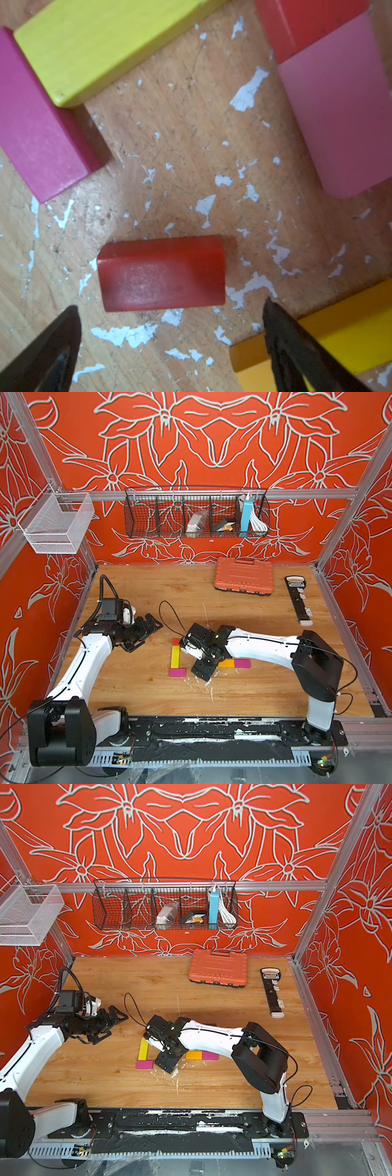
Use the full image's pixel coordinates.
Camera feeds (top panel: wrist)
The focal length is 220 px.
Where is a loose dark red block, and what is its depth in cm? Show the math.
Pixel: (161, 273)
Edge pixels: (99, 278), (225, 269)
Size in pixels = √((225 − 99)² + (278 − 269)²) = 126 px
Actual size ≈ 6.0 cm
Depth = focal length × actual size / size in pixels = 220 × 6.0 / 126 = 10.5 cm
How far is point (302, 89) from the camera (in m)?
0.087
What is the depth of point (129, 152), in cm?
10.7
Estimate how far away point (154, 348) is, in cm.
13.2
